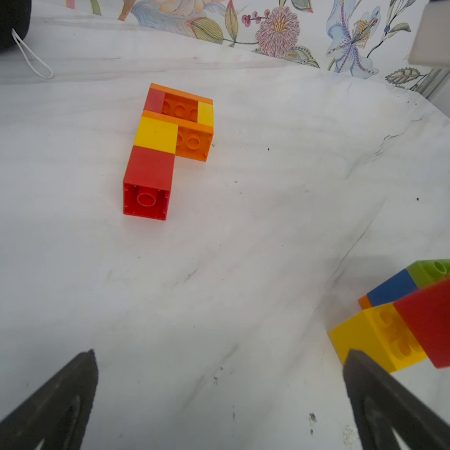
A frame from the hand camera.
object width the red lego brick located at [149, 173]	3.1 cm
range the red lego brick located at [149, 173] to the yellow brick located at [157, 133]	4.6 cm
